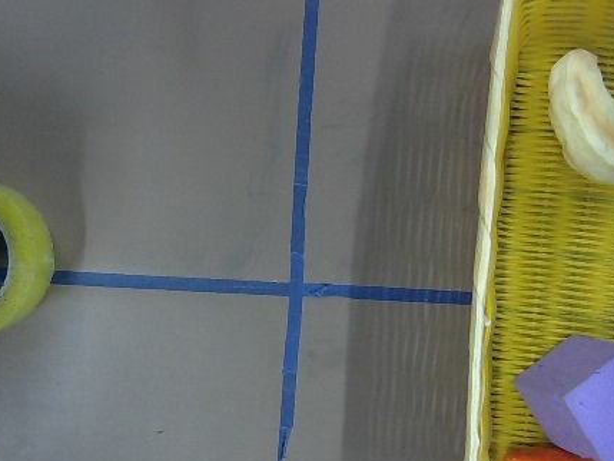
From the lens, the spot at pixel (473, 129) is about 50 cm away.
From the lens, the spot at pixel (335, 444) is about 48 cm away.
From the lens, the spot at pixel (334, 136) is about 49 cm away.
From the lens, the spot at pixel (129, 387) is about 47 cm away.
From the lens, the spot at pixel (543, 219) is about 50 cm away.
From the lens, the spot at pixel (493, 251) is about 44 cm away.
